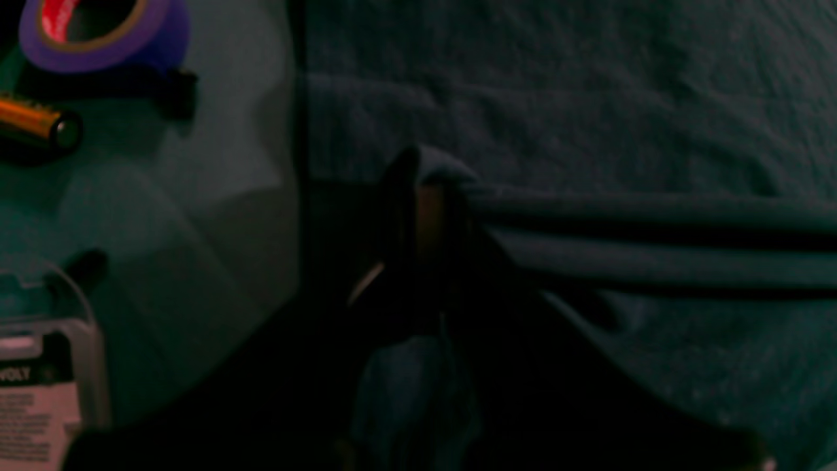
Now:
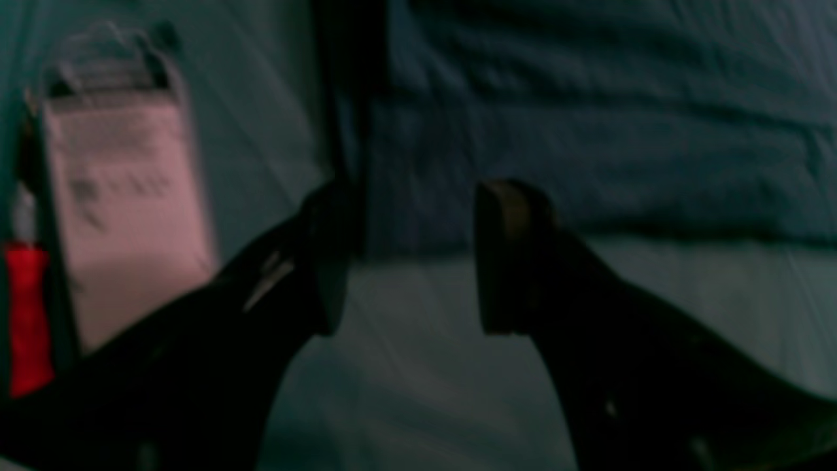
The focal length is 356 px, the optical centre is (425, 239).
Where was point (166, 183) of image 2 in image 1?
out of view
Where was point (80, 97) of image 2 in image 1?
out of view
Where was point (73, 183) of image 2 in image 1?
out of view
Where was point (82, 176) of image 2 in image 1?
out of view
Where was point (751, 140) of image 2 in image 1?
out of view
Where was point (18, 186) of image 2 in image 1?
out of view
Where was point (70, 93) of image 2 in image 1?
out of view
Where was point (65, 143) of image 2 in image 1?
out of view
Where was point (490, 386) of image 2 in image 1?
out of view
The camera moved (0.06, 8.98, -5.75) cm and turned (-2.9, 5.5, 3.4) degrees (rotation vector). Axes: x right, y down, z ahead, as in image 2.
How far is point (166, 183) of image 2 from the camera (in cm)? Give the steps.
Match in image 1: out of view, so can't triangulate
Depth by eye ≈ 14.0 cm
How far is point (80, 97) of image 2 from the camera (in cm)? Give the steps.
Match in image 1: out of view, so can't triangulate
Depth by eye ≈ 13.5 cm
